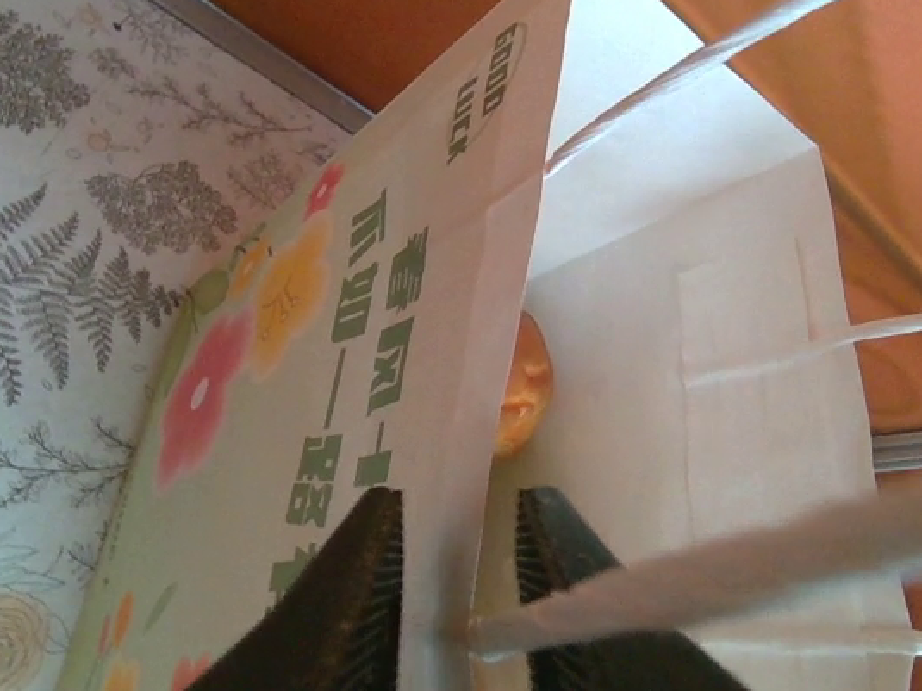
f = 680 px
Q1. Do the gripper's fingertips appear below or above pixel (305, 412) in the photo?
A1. The gripper's fingertips appear below pixel (305, 412) in the photo.

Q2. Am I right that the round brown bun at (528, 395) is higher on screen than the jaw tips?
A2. Yes.

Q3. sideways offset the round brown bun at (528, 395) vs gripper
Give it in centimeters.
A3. For the round brown bun at (528, 395): 2.4 centimeters right.

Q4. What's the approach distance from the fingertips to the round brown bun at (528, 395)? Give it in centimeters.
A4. The round brown bun at (528, 395): 11.9 centimeters.

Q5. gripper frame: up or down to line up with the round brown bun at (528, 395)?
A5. To aim directly at the round brown bun at (528, 395), the end effector must shift, in its own frame, down.

